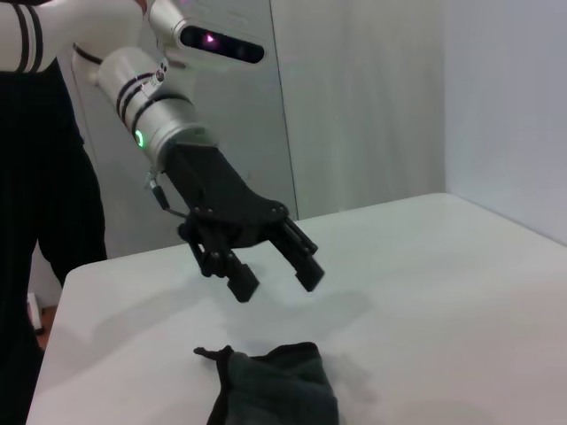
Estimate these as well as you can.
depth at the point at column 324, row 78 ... 1.676 m
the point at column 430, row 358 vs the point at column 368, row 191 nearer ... the point at column 430, row 358
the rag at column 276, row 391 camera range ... 0.416 m
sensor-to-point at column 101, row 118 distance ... 1.937 m
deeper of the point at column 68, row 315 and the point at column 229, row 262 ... the point at column 68, row 315
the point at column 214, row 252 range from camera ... 0.399 m
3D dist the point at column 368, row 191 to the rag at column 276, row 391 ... 1.153 m
